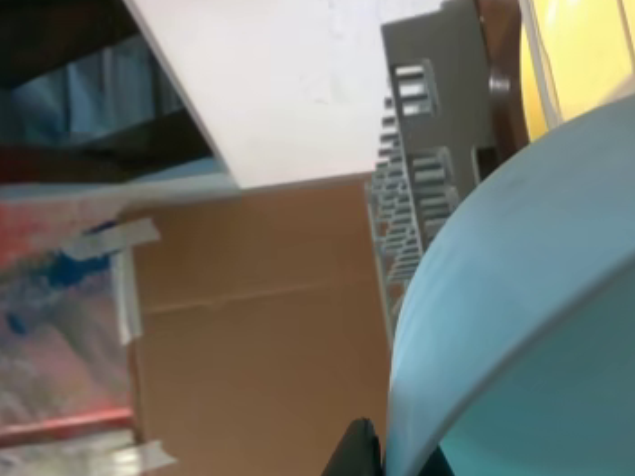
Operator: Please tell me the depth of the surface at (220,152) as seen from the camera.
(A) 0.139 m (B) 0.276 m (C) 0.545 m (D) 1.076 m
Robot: (D) 1.076 m
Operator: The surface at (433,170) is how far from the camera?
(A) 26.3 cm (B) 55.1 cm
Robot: (B) 55.1 cm
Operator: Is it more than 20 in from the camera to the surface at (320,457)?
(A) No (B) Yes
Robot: (B) Yes
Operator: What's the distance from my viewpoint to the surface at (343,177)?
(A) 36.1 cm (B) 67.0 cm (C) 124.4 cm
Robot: (C) 124.4 cm
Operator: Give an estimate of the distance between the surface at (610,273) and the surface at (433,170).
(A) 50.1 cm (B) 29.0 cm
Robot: (A) 50.1 cm
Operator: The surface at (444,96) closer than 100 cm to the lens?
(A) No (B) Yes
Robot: (B) Yes
